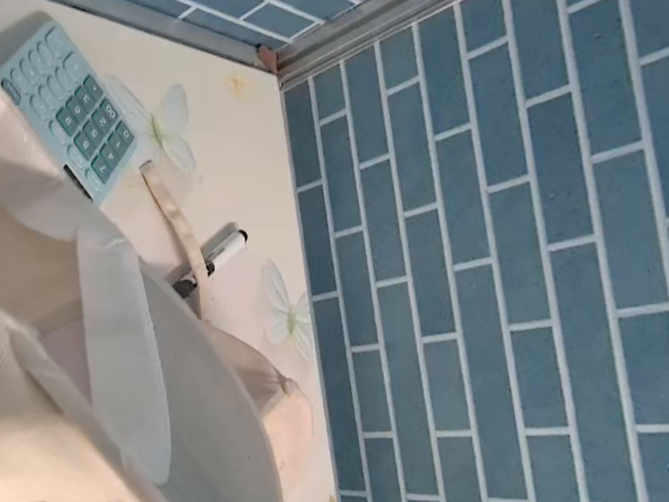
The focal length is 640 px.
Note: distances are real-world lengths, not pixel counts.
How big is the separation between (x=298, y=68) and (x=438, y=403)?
15.05 inches

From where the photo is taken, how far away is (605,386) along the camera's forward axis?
0.677 metres

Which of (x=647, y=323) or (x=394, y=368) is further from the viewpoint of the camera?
(x=394, y=368)

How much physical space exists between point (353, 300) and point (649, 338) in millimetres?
264

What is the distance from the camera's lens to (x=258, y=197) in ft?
2.321

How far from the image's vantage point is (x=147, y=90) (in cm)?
58.4

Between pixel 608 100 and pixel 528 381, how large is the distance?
0.240 meters

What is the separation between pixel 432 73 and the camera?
74.7 centimetres

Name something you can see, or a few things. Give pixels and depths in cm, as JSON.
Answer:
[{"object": "calculator", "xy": [70, 107], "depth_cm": 47.6}]

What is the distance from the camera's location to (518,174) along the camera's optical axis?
0.711 metres

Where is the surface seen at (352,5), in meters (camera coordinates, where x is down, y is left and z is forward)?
(-0.241, -0.005, 0.761)

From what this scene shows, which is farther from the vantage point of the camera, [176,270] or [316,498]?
[316,498]

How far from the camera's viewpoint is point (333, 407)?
0.801m

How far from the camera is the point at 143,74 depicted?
585 mm

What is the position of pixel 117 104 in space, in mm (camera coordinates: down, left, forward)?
(-118, 183, 533)

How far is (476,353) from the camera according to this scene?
72.6cm

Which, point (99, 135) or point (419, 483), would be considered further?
point (419, 483)

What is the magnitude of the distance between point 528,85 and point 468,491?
0.373 metres
